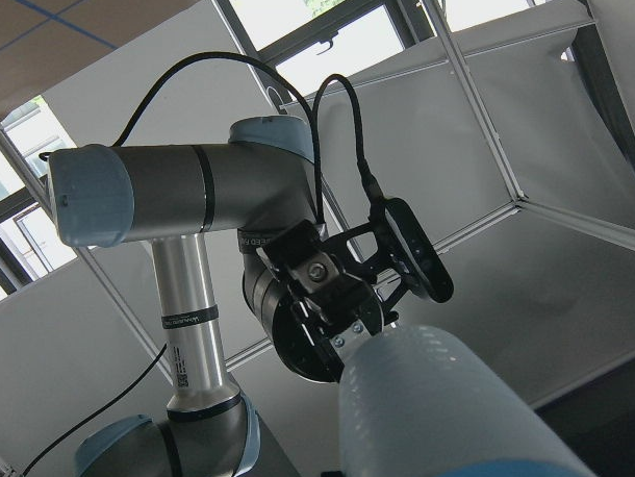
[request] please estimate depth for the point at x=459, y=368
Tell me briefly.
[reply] About 5.7 in.
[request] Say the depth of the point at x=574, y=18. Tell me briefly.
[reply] Depth: 105.6 in.
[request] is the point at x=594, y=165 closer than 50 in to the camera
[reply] nope
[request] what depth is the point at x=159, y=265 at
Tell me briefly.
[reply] The depth is 21.1 in.
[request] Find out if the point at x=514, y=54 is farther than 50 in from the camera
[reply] yep
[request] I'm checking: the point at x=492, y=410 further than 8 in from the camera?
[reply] nope
